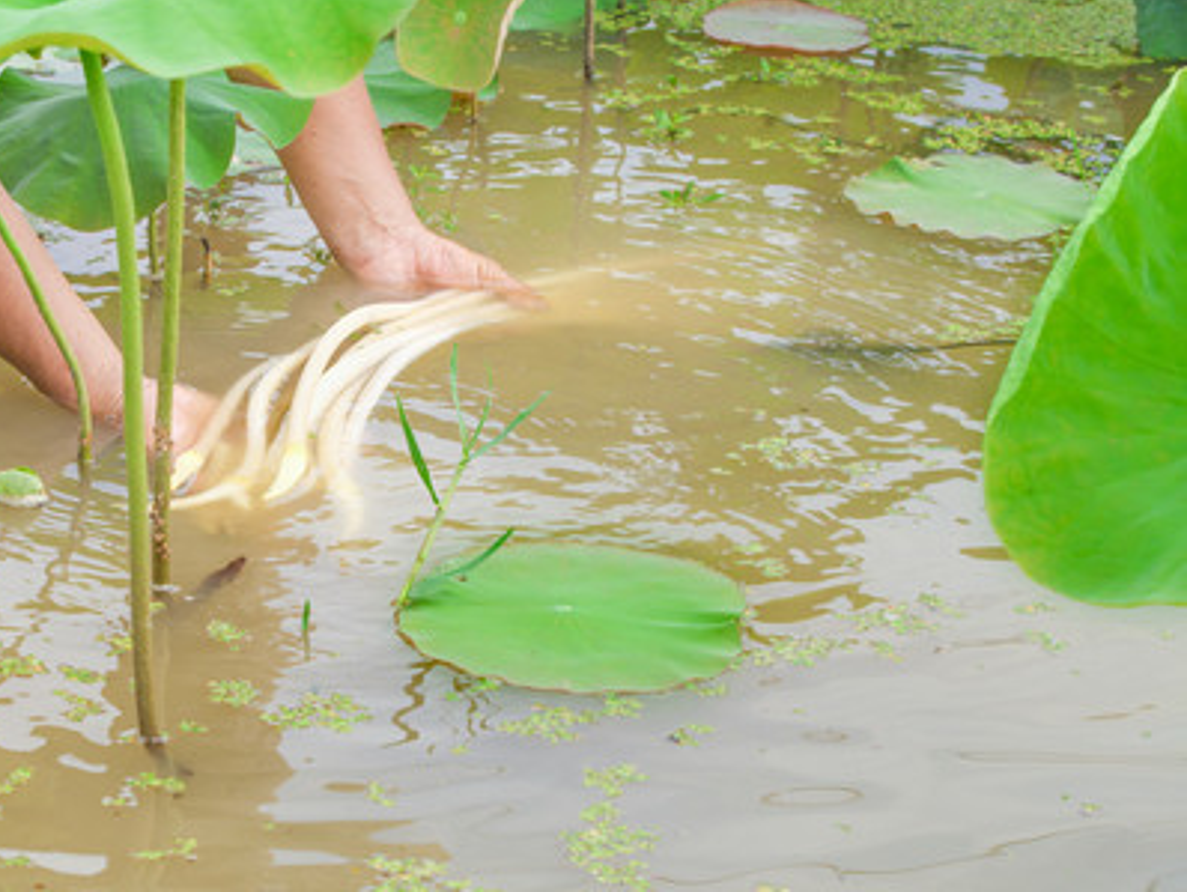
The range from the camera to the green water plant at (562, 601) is 240.6 centimeters.
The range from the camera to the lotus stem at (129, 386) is 212.2 centimeters.
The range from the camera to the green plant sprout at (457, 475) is 235.9 centimeters.
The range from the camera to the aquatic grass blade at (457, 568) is 244.6 centimeters.
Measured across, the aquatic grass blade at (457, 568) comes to 1.1 centimeters.
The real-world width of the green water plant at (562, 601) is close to 28.1 centimeters.
